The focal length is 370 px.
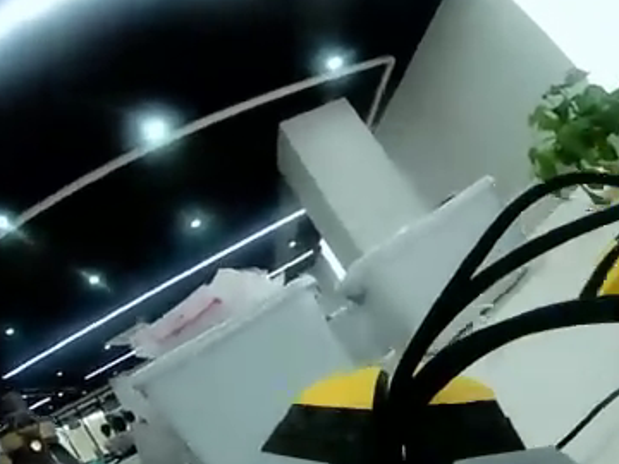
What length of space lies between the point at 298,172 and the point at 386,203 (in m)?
0.890

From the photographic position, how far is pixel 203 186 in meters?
3.922

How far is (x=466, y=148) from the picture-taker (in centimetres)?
333.4

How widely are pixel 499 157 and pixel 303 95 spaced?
2.015 meters

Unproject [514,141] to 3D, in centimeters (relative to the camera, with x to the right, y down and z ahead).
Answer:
(176.8, -77.3, 271.6)

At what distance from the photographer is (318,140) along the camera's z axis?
3258 mm

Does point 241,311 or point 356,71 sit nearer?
point 241,311

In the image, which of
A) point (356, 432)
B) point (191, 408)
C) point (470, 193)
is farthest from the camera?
point (470, 193)

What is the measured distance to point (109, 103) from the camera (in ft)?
7.672

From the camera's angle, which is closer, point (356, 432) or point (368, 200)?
point (356, 432)

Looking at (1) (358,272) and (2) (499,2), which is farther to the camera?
(2) (499,2)

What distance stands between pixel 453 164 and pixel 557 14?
2.052m

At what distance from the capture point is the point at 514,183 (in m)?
2.917

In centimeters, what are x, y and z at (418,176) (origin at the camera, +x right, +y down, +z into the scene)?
(135.7, -69.5, 434.8)

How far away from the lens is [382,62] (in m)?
3.385

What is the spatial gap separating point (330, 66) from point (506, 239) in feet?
9.068

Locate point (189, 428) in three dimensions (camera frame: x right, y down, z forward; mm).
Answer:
(-247, 372, 595)

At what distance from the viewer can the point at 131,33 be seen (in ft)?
6.348

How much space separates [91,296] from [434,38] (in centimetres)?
519.9

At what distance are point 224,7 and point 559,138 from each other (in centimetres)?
228.6

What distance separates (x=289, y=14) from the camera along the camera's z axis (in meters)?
2.405

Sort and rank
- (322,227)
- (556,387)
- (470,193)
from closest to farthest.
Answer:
(556,387) → (470,193) → (322,227)

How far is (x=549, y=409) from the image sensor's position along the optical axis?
23.8cm
